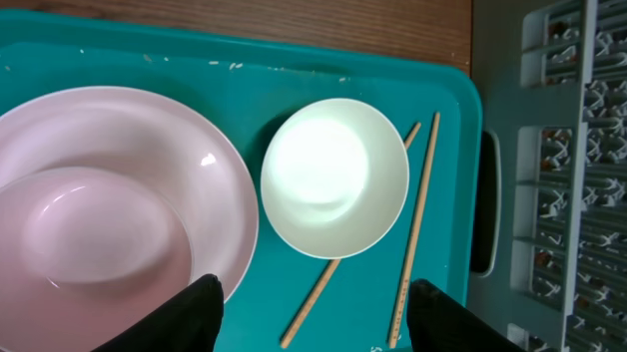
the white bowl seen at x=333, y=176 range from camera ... 28.5 cm
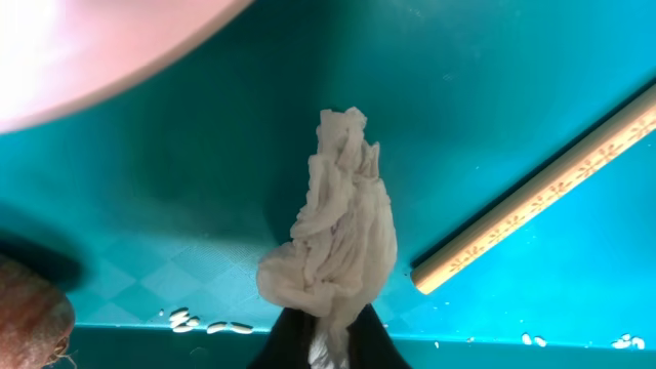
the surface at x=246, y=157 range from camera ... 7.8 cm
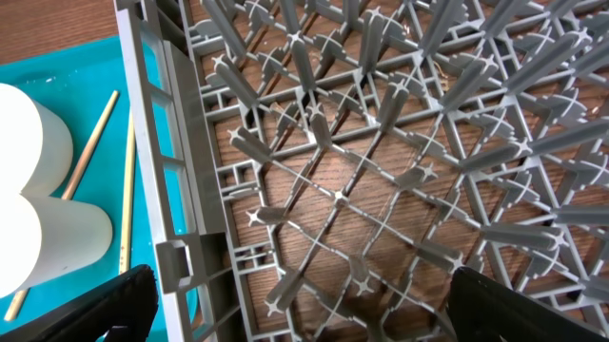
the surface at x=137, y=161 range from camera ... 30.4 cm
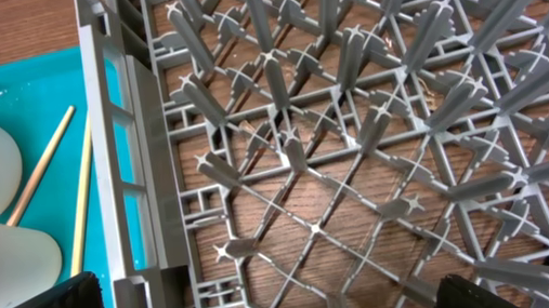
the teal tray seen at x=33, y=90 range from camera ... 33.9 cm
